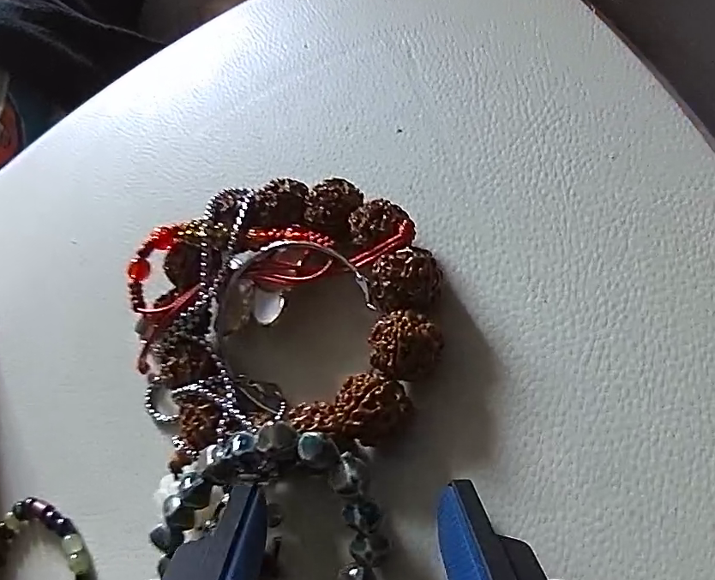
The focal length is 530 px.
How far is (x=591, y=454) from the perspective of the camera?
0.369ft

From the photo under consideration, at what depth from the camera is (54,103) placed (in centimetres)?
61.2

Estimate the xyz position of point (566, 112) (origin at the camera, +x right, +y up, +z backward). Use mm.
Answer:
(65, 57, -151)

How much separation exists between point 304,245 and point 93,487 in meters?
0.112

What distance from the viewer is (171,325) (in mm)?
148

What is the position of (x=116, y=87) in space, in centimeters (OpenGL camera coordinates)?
(-12.9, 11.4, -25.3)

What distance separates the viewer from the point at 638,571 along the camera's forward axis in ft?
0.318

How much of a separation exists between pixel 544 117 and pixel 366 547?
13.5 centimetres

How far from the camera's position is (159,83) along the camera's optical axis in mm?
236

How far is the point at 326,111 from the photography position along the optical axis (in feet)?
0.611

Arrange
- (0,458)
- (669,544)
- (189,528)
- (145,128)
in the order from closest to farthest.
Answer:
(669,544) → (189,528) → (0,458) → (145,128)

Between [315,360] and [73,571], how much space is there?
0.386ft

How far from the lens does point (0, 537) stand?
16.0 centimetres

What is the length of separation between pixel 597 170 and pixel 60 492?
0.690 feet

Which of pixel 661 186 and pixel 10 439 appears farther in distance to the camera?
pixel 10 439

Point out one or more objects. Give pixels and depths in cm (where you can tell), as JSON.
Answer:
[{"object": "grey-blue bead bracelet", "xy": [333, 528]}, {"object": "rudraksha bracelet", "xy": [393, 322]}, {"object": "table", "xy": [598, 202], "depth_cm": 13.7}]

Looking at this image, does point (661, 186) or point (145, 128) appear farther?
point (145, 128)

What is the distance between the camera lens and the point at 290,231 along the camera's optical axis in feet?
0.487
